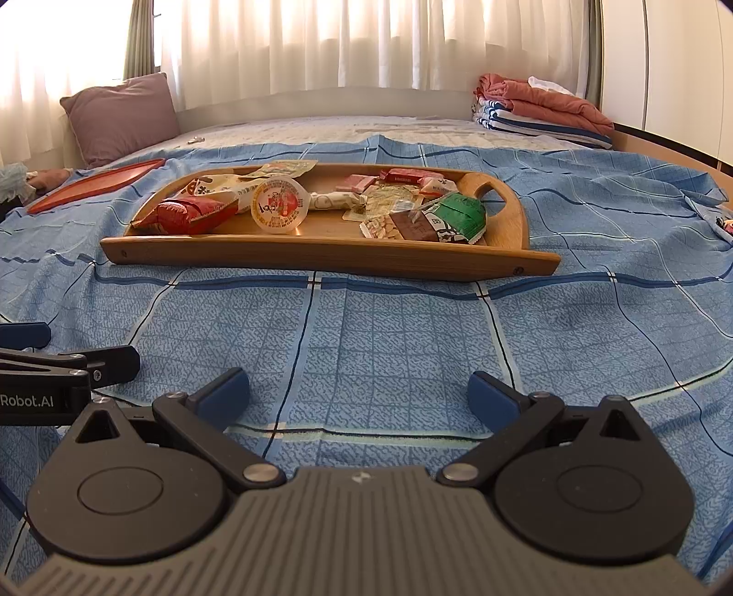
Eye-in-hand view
<question>Work out how far pixel (503, 254) is from the camera's viewpoint.
(A) 36 centimetres
(B) 62 centimetres
(C) 12 centimetres
(D) 21 centimetres</question>
<answer>D</answer>
<question>Work out how far pixel (252, 387) is from the camera's viewpoint.
(A) 4 centimetres
(B) 15 centimetres
(C) 9 centimetres
(D) 6 centimetres</question>
<answer>B</answer>
<question>Work out how far pixel (125, 164) is from the camera's viewpoint.
(A) 34 centimetres
(B) 73 centimetres</question>
<answer>B</answer>
